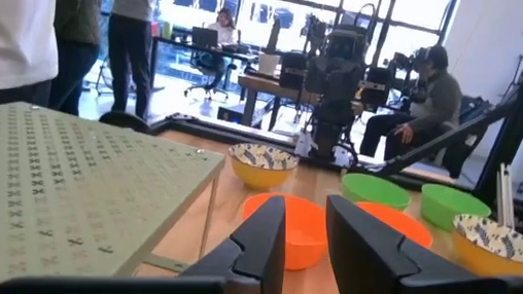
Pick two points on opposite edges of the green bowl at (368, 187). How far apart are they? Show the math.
Real span ~ 12.1 cm
Edges: (342, 185), (409, 197)
Span in the image = sqrt((409 - 342)**2 + (197 - 185)**2) = 68 px
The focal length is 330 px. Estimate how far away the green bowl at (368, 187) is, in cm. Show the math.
Distance from the camera = focal length * real span / span in the image = 330 * 12.1 / 68 = 58.7 cm
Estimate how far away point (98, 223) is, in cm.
17.7
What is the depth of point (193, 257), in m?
0.375
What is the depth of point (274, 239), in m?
0.074
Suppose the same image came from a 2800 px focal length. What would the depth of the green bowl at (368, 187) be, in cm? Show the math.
Distance from the camera = focal length * real span / span in the image = 2800 * 12.1 / 68 = 498.2 cm
